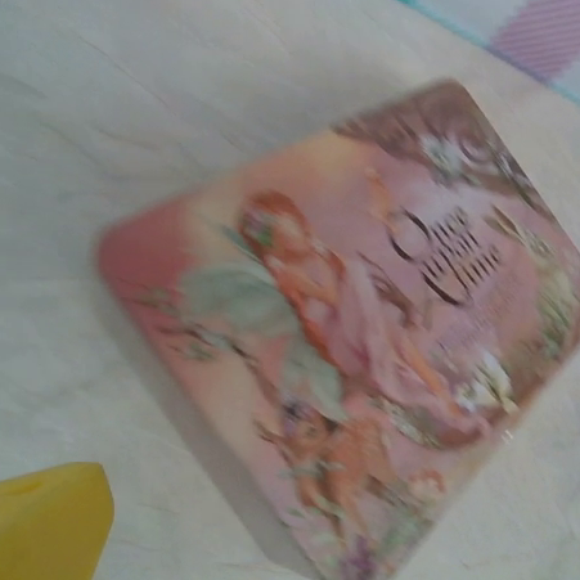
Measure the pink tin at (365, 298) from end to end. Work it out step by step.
Actual span: about 17.6 cm
Edges: (265, 157), (483, 463)
Span in pixels = sqrt((483 - 265)^2 + (463 - 157)^2) = 376 px
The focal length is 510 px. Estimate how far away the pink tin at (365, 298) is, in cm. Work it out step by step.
Distance = focal length * actual span / span in pixels = 510 * 17.6 / 376 = 23.9 cm
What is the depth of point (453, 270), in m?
0.266
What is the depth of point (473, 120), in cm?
31.2
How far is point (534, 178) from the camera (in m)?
0.463
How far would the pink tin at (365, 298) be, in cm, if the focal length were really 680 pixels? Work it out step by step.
Distance = focal length * actual span / span in pixels = 680 * 17.6 / 376 = 31.8 cm
